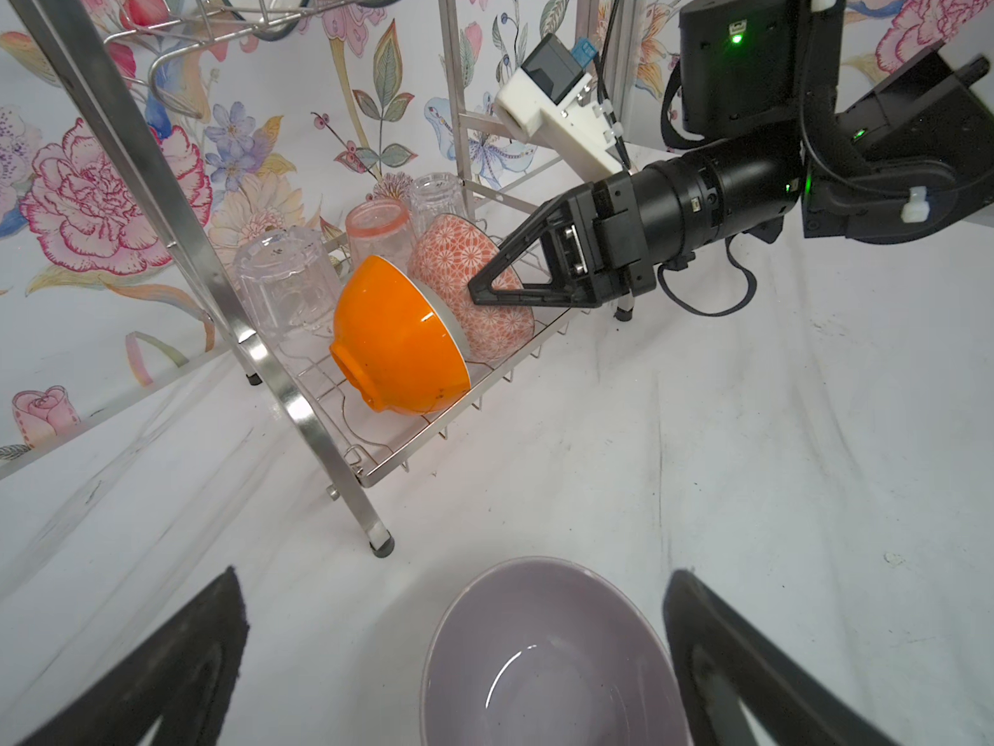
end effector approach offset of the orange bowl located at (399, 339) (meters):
0.176
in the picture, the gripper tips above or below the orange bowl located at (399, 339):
below
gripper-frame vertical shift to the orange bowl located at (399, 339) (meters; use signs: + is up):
-0.023
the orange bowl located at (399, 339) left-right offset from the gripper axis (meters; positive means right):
-0.031
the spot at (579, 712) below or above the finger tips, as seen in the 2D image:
below
